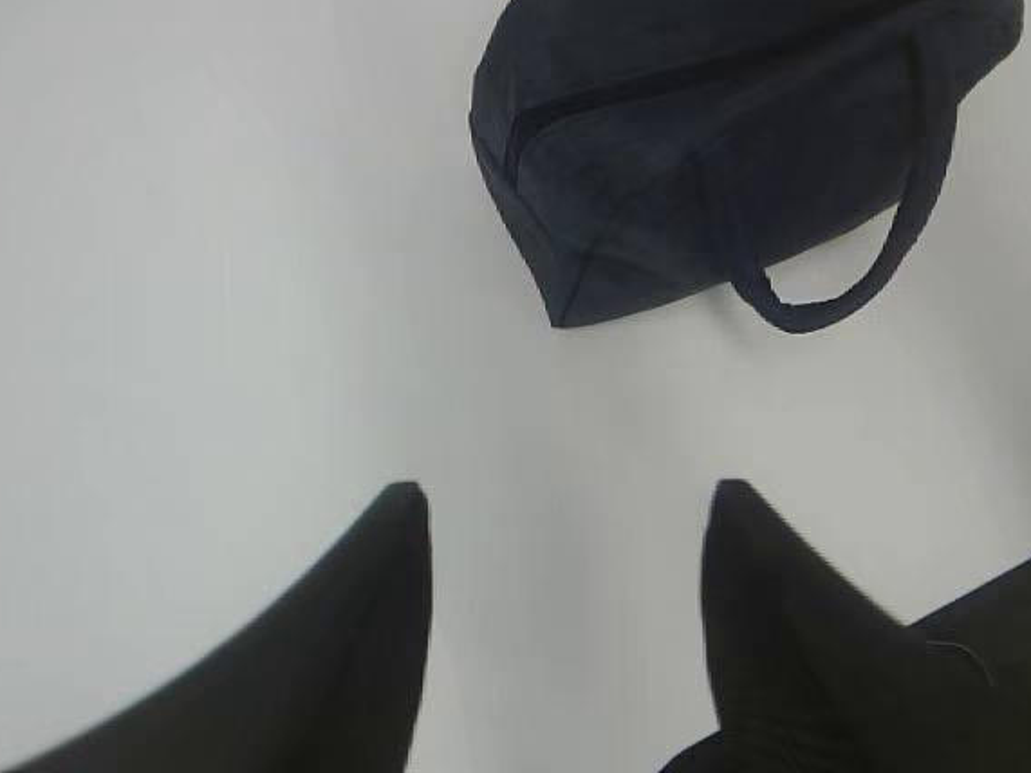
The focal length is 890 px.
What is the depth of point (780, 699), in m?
0.08
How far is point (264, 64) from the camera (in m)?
0.53
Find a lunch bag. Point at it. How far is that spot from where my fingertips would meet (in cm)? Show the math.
Where the fingertips would meet: pixel (571, 573), depth ≈ 12.0 cm
Lunch bag: pixel (733, 125), depth ≈ 33.9 cm
Forward = object depth − fingertip depth = 33.9 − 12.0 = 21.9 cm
Right of the fingertips ≈ 6.7 cm
Down from the fingertips ≈ -10.6 cm
Straight-line distance = √(forward² + right² + down²) = √(21.9² + 6.7² + (-10.6)²) = 25.2 cm
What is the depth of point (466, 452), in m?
0.48
